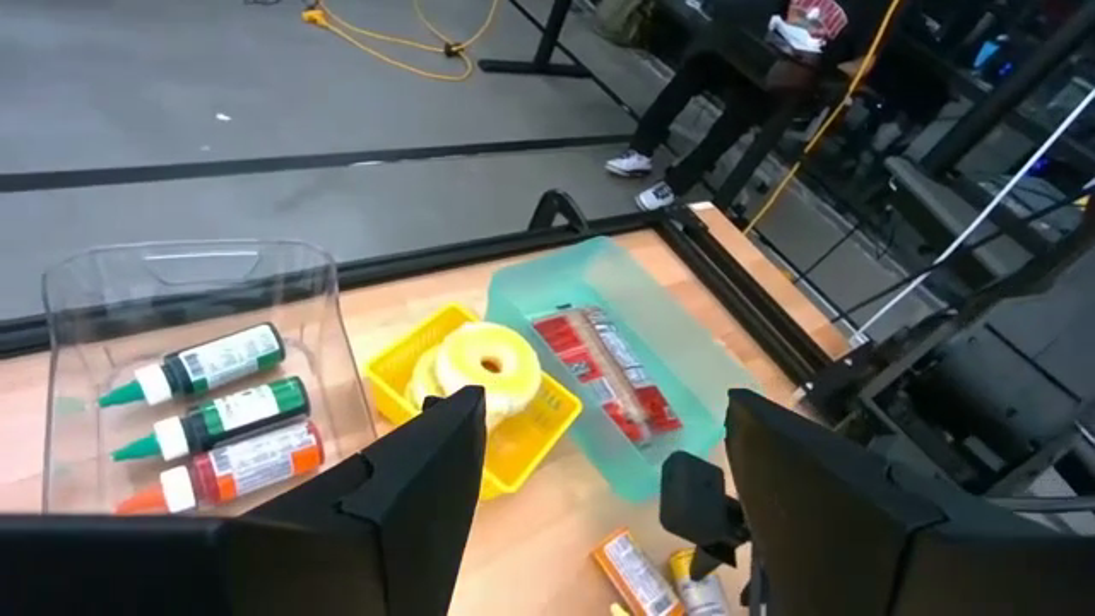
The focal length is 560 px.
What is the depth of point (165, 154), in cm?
174.7
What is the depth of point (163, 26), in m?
2.188
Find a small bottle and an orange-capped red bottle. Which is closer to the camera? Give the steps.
Small bottle: pixel (211, 365), depth ≈ 41.2 cm
Orange-capped red bottle: pixel (248, 464), depth ≈ 37.4 cm
Depths: 37.4 < 41.2
Answer: orange-capped red bottle
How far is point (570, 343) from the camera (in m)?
0.586
